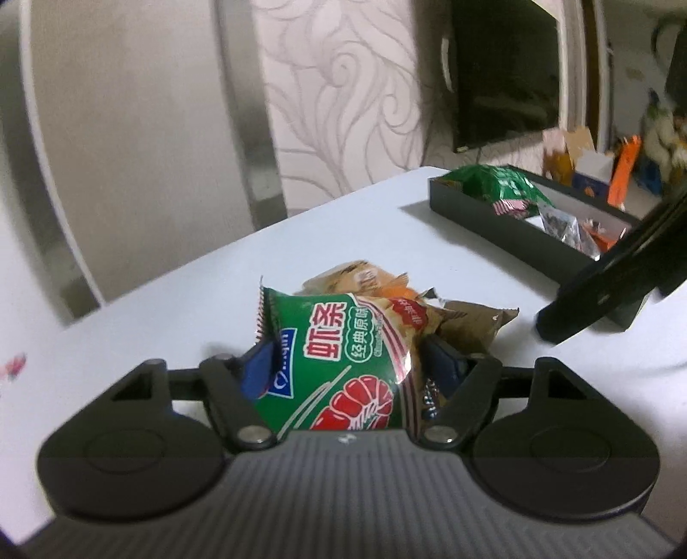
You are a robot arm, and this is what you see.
How far into the scene is the white table at (343,232), counting from the camera? [inches] A rough figure will do. Return JSON.
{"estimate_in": 15}
Depth to the dark flat screen at (507,72), please. [inches] A rough figure will do. Return JSON.
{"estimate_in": 28}
Is the spot at (335,350) farther from the camera than the spot at (582,152)? Return JSON.
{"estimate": false}
Length of the straight line joining the dark flat screen at (507,72) and the white table at (343,232)? [inches] A rough figure will do. Return JSON.
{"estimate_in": 30}
Which is closer: the spot at (585,131), the spot at (296,154)? Return JSON.
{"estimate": "spot at (296,154)"}
What's the distance to the spot at (295,149) from the camera position? [inches] A rough figure will do. Return JSON.
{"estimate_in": 20}
what is distance of the spot at (153,374) to the camera
[inches] A rough figure will do. Return JSON.
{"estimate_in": 3}
What's the camera's distance to the spot at (244,363)? [inches] A rough figure will do. Return JSON.
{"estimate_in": 4}
